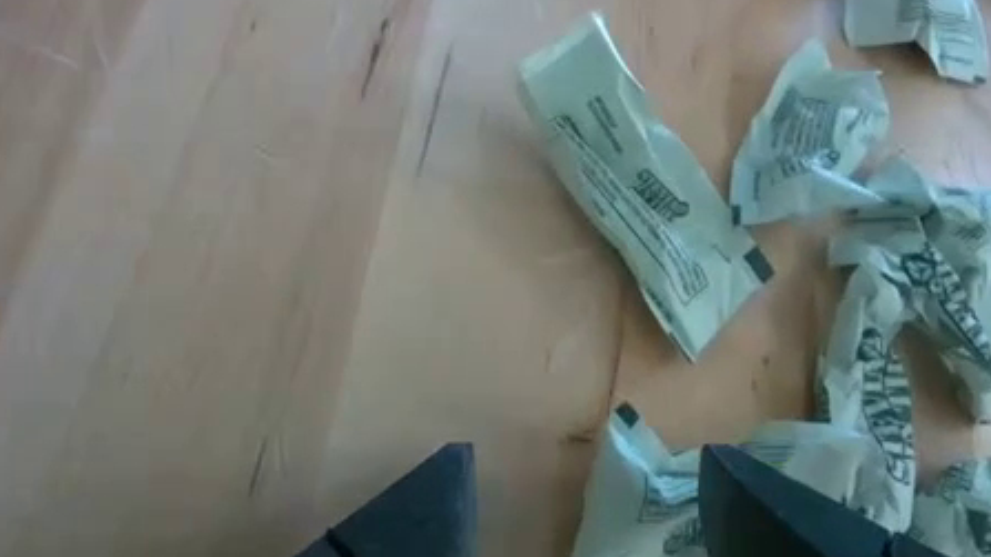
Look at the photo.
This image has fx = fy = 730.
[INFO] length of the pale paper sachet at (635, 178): 2.3 inches
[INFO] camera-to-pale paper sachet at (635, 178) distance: 5.2 inches
